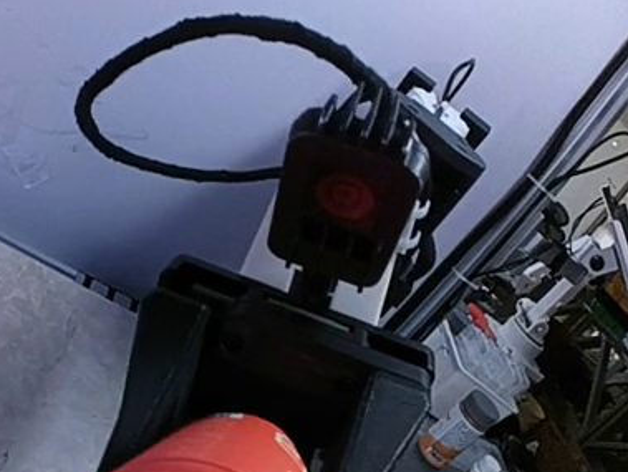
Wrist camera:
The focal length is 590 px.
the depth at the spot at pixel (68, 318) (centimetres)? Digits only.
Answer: 51.9
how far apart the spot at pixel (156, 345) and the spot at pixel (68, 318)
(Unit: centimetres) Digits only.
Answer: 40.2
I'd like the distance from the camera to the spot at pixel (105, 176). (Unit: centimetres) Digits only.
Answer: 61.2
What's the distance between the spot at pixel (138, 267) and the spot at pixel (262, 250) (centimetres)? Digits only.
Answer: 50.5
